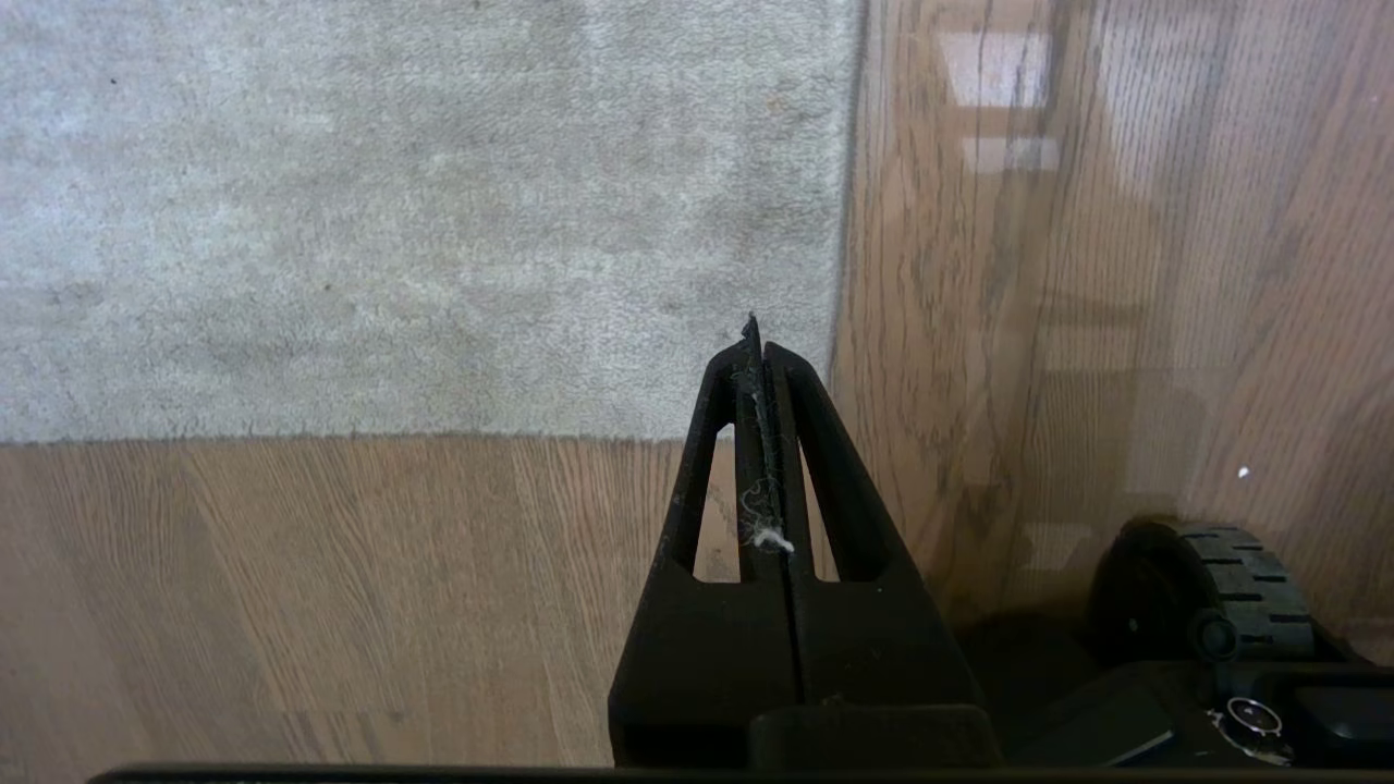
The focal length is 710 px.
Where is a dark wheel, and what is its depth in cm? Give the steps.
Pixel: (1183, 570)
Edges: (1092, 589), (1297, 588)
Apparent size = √((1297 − 1092)² + (589 − 588)²) = 205 px
True size ≈ 13.3 cm
Distance = focal length × true size ÷ apparent size = 710 × 13.3 ÷ 205 = 46.1 cm
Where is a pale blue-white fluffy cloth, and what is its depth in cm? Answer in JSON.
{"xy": [384, 216], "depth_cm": 44.3}
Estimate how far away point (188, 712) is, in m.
0.669
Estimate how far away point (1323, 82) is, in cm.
40.9
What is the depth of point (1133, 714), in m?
0.344
